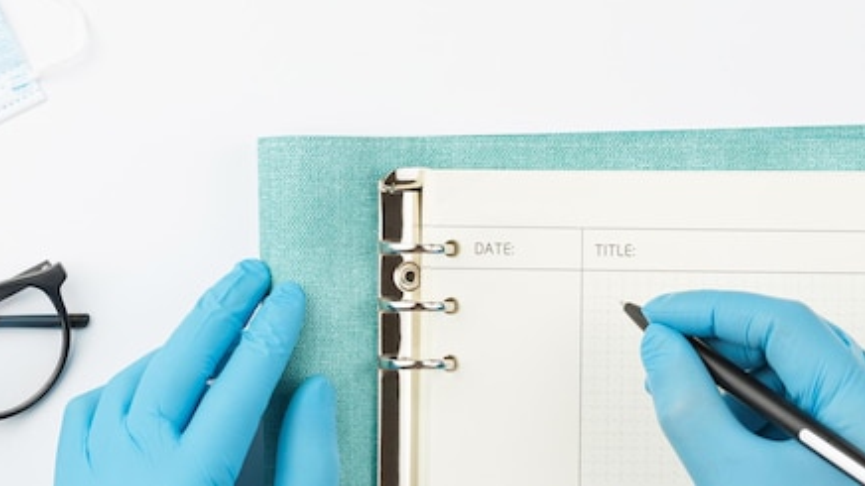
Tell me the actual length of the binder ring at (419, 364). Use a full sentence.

In the real world, the longest dimension of the binder ring at (419, 364) is about 1.0 in.

